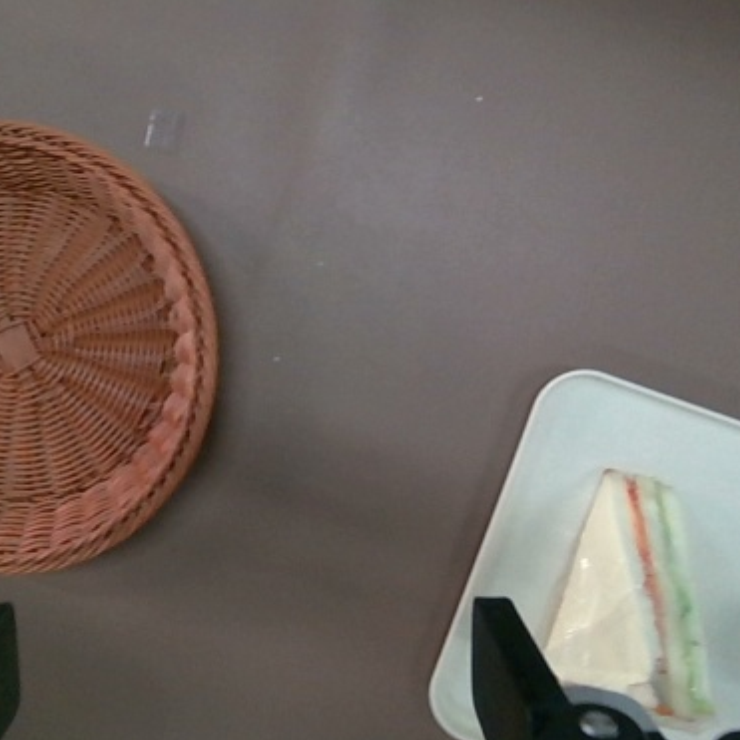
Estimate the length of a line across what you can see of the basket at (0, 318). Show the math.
True size: about 28.9 cm
Opposite edges: (1, 122), (1, 571)
Size in the image = 571 - 122 = 449 px
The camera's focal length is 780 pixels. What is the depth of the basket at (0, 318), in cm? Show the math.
Distance = focal length * true size / size in the image = 780 * 28.9 / 449 = 50.2 cm
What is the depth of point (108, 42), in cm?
54.1
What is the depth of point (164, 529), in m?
0.545
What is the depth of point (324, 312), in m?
0.530
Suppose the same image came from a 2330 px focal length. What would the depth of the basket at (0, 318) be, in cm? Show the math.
Distance = focal length * true size / size in the image = 2330 * 28.9 / 449 = 150.0 cm
